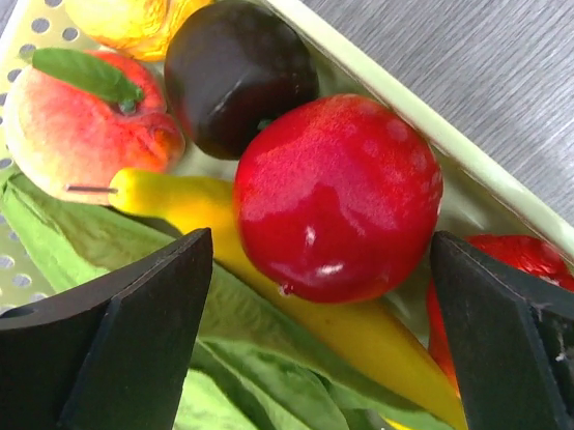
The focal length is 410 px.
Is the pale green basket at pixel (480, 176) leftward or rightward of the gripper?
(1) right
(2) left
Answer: 1
